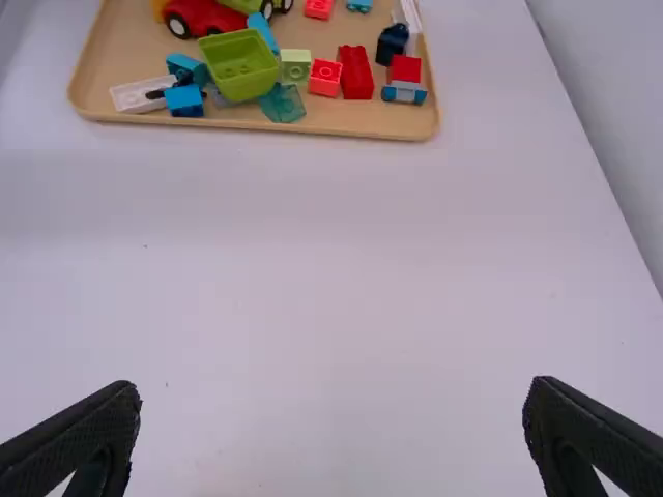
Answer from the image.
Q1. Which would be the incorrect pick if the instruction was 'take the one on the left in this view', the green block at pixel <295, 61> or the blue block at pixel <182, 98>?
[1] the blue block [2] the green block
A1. [2] the green block

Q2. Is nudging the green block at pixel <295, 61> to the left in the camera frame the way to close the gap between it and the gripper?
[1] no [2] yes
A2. [1] no

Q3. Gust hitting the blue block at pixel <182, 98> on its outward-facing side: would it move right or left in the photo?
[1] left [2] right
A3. [2] right

